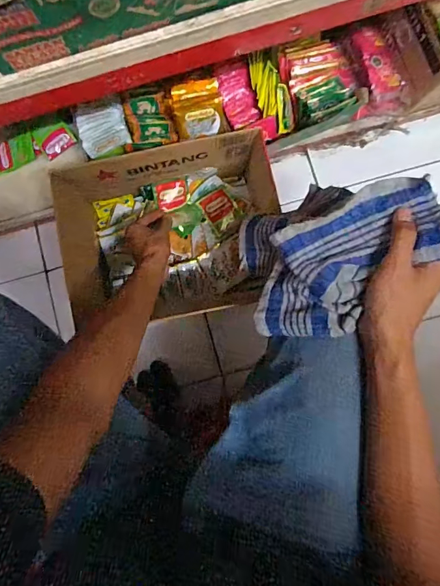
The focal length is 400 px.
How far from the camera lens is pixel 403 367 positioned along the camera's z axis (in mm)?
407

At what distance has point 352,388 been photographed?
44.0cm

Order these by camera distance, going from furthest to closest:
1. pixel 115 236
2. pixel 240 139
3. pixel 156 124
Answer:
pixel 115 236
pixel 156 124
pixel 240 139

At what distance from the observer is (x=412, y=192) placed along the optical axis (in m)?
0.400

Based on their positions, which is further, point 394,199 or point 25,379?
point 25,379

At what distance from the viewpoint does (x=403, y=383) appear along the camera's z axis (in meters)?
0.408

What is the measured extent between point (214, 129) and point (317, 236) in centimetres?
32.7

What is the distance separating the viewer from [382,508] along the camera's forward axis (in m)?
0.409

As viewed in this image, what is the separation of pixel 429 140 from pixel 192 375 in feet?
2.253

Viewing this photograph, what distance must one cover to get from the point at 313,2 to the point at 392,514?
47.0cm

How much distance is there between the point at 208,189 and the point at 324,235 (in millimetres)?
394

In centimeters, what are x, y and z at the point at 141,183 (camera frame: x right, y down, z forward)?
(-13.6, -19.4, 65.4)

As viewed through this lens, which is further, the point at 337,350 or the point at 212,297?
the point at 212,297

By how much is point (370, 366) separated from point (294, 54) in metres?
0.572

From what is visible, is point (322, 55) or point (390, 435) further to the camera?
point (322, 55)

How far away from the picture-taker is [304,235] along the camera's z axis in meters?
0.419

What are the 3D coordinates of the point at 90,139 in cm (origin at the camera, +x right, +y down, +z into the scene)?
(-23.0, -27.8, 65.7)

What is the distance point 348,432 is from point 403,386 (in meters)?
0.072

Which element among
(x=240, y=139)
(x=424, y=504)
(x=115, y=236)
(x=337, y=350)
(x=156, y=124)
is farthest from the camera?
(x=115, y=236)

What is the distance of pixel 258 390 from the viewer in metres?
0.484

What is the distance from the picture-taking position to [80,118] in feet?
2.178

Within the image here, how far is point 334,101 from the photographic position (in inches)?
26.28

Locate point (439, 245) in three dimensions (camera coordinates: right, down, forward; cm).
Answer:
(19.7, -5.1, 38.4)
